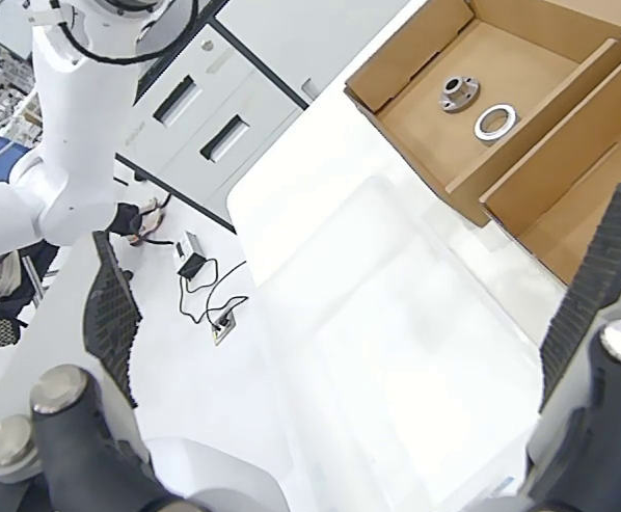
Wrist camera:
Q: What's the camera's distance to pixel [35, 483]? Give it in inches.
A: Approx. 3.3in.
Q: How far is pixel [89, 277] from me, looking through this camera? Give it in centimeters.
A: Approx. 10.6cm.
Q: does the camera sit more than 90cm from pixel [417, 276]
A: No.
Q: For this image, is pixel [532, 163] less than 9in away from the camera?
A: No.
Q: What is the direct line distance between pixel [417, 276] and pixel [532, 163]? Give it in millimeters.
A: Approx. 170mm.
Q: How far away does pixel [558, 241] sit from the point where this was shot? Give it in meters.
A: Approx. 0.424m.
